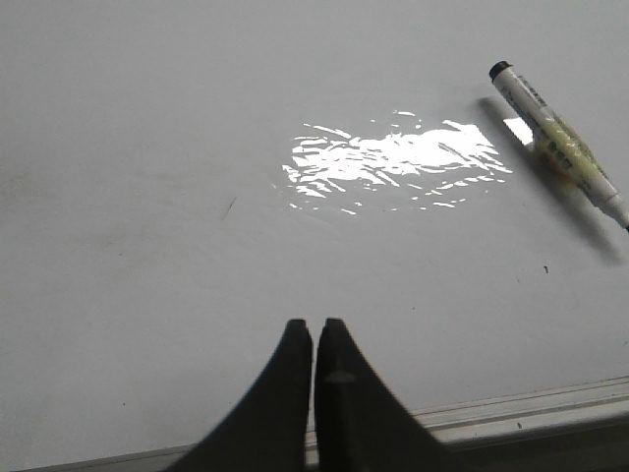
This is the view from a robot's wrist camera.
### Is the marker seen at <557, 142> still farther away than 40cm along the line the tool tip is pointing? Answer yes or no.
no

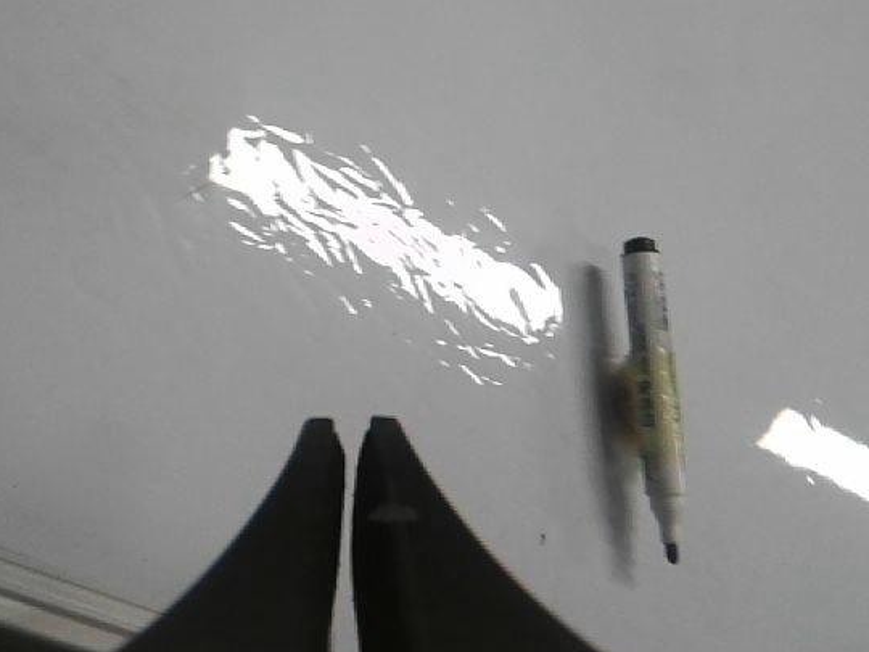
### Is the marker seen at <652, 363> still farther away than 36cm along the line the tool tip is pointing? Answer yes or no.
no

